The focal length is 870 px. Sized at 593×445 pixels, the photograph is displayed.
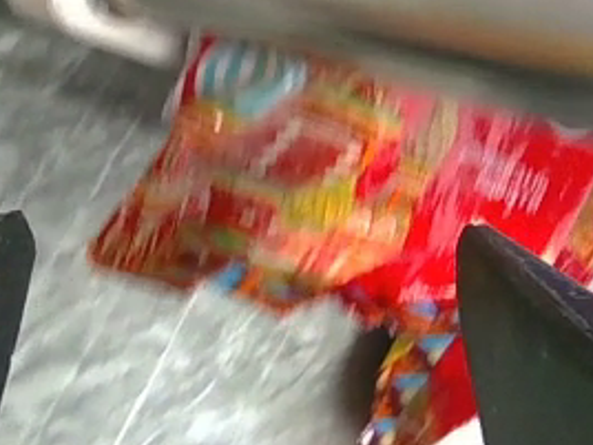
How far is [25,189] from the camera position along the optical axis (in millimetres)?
250

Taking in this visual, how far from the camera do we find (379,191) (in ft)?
0.705

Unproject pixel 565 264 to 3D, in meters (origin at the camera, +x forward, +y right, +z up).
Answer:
(0.410, 0.125, -0.019)

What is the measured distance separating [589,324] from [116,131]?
0.197 metres

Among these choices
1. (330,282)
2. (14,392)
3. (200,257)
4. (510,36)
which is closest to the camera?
(510,36)

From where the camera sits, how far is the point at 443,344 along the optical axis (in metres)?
0.410

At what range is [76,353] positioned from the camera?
29.1cm

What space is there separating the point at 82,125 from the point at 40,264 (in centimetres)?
4.5

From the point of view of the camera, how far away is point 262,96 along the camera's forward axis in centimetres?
16.5

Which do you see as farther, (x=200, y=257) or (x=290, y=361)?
(x=290, y=361)

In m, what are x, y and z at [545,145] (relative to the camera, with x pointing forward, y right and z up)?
(0.285, 0.082, 0.026)

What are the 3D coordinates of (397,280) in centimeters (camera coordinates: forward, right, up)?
(25.7, 2.9, -1.6)

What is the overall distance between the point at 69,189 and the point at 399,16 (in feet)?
0.537

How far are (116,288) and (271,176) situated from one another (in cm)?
12.4

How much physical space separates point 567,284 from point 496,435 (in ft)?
0.082

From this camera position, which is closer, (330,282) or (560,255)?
(330,282)

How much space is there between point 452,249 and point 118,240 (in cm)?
12.6

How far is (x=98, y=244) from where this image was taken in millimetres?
170

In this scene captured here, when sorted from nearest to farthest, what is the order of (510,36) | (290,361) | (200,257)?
(510,36)
(200,257)
(290,361)

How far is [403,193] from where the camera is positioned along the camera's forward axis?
0.223m

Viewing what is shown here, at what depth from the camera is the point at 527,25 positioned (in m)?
0.113

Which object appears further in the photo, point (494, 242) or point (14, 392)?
point (14, 392)

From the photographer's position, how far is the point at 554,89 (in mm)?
113
